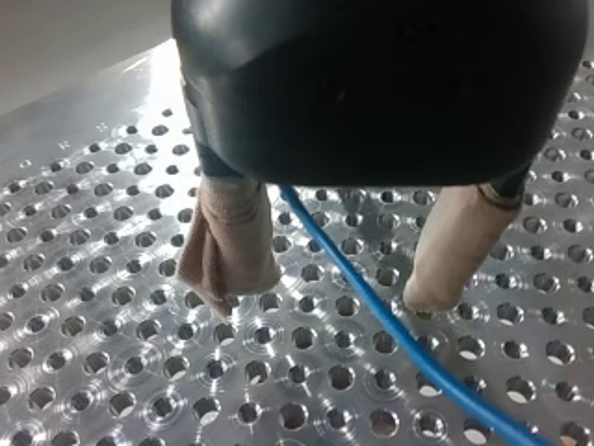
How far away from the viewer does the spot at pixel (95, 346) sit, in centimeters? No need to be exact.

about 20 cm

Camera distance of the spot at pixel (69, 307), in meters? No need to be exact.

about 0.22 m

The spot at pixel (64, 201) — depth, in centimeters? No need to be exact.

about 26 cm

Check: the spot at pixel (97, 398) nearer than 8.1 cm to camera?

no

